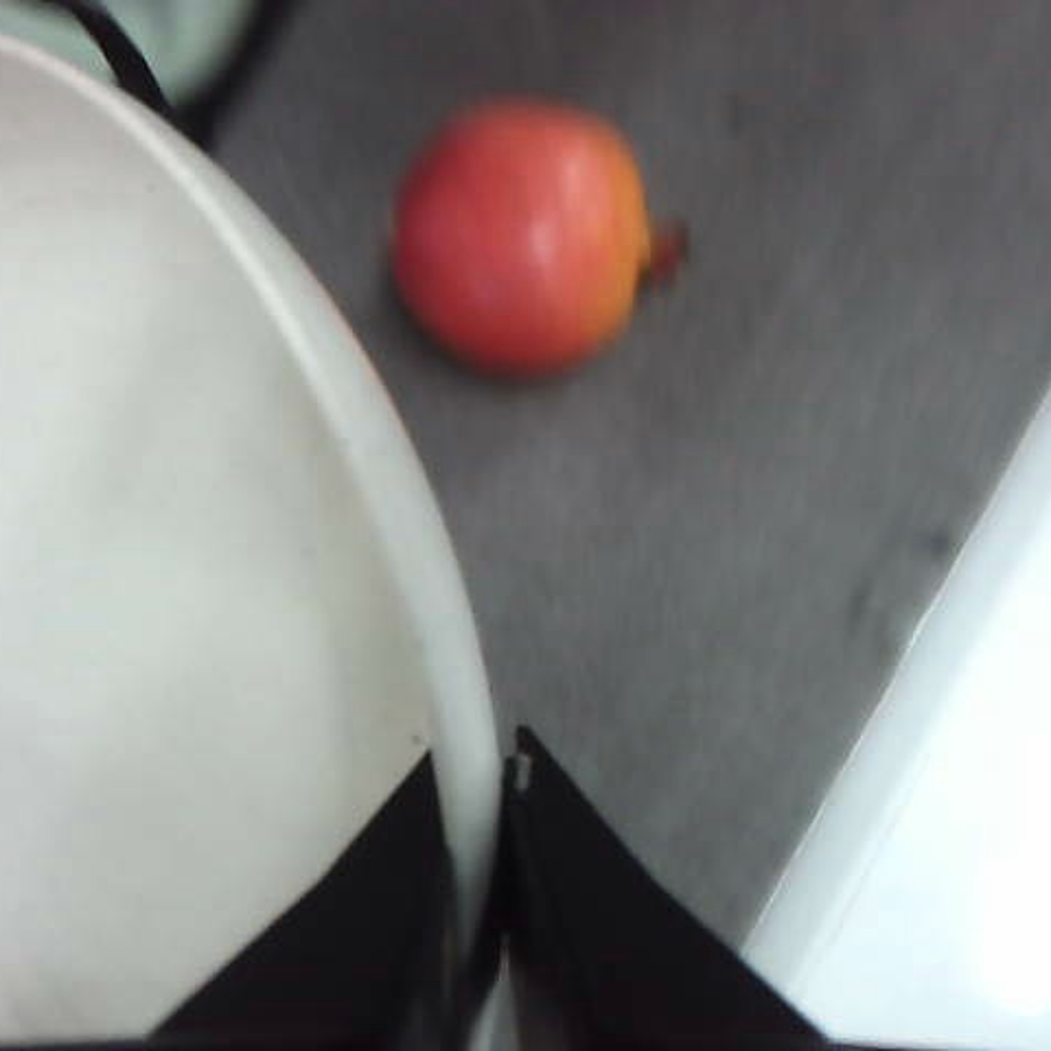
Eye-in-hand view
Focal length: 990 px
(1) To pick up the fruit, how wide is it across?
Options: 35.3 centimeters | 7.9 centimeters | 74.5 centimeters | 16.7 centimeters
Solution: 7.9 centimeters
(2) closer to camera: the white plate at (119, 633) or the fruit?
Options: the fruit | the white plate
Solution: the white plate
